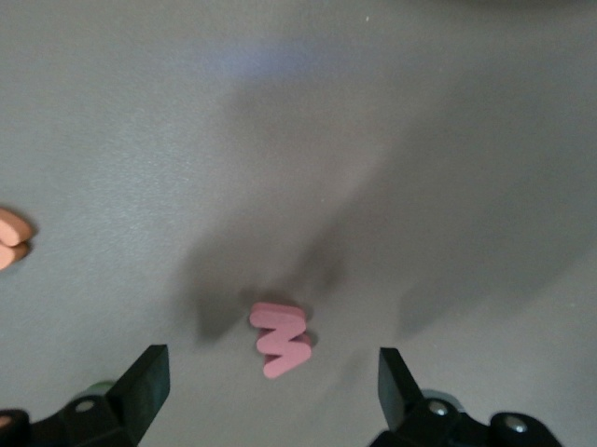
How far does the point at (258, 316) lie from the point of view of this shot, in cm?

Close to 16 cm.

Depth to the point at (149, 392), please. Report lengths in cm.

Roughly 13 cm.

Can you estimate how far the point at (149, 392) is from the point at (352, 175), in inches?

approx 4 in

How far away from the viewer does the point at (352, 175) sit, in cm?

The depth is 15 cm.

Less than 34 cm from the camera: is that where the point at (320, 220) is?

Yep.

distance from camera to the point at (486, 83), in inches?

It's about 6 in away.

